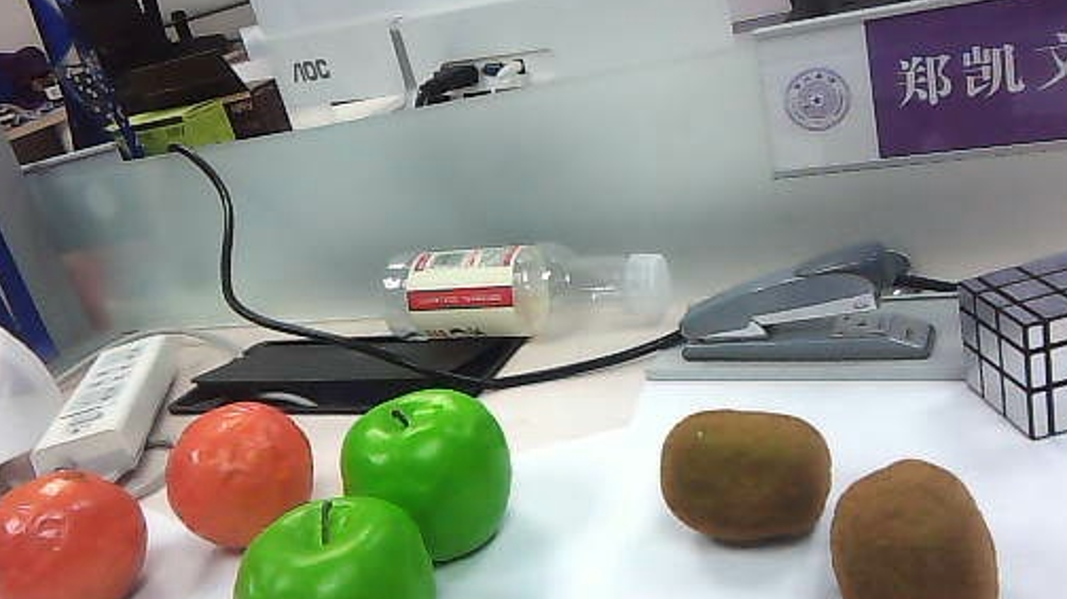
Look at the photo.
### Which edge of the photo, left or right, is the kiwi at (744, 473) farther from?
A: left
B: right
A

### Ranked by vertical place in the image, with rank 1 nearest the top edge, which of the kiwi or the stapler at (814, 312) has the higher-numbered rank?
A: the stapler
B: the kiwi
B

### Does the kiwi come before or after the image centre in a left-to-right scan?
A: after
B: before
A

